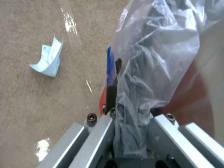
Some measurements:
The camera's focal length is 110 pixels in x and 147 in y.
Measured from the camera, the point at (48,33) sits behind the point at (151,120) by 335 mm.
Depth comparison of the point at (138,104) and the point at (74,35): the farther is the point at (74,35).
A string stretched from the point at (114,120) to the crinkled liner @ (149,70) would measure 40 mm.
